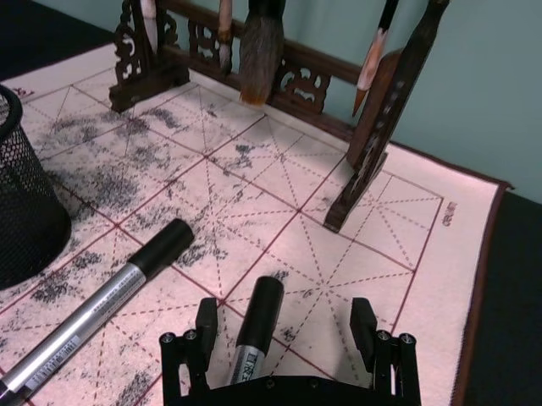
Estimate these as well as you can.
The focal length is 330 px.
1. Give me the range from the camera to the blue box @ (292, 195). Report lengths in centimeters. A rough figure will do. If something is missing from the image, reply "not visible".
not visible
